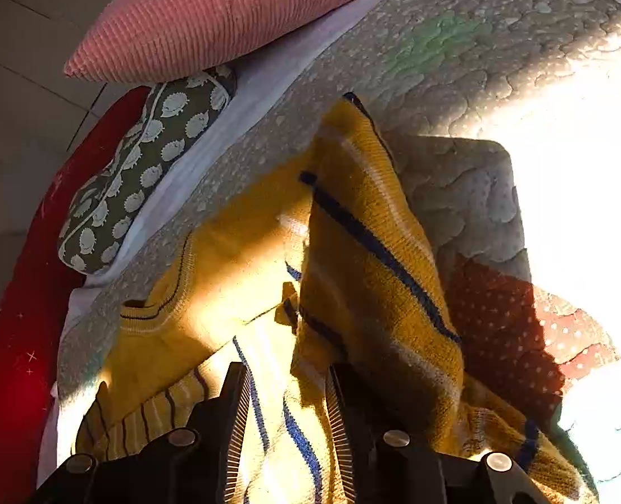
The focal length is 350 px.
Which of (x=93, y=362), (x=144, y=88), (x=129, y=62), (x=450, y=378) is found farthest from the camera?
(x=144, y=88)

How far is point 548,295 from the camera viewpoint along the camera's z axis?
108 millimetres

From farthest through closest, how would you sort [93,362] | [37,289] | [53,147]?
[53,147] → [37,289] → [93,362]

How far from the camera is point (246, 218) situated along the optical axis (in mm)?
205

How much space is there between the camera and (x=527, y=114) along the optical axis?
13.7 centimetres

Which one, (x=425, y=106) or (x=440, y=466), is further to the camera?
(x=425, y=106)

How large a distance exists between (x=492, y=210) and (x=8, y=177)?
2318 millimetres

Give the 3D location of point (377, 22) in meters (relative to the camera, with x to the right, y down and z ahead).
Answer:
(0.065, -0.212, 0.264)

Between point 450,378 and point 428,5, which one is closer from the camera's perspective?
point 450,378

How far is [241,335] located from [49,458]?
685 millimetres

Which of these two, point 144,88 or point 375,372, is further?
point 144,88

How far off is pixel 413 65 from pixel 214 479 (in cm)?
24.7

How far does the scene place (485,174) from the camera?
144mm

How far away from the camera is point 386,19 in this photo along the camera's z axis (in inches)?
10.18

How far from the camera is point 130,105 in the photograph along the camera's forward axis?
0.977 meters

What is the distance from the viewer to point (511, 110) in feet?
0.473

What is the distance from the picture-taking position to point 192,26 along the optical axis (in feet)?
0.833

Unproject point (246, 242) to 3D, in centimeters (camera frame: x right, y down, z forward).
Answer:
(-3.7, -0.6, 20.0)

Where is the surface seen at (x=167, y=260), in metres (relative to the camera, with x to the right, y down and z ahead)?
(-0.151, 0.007, 0.348)

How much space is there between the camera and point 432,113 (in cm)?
17.9

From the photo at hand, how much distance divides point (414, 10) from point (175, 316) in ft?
1.031

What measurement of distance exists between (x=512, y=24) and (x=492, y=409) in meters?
0.221

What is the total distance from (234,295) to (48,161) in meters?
2.358
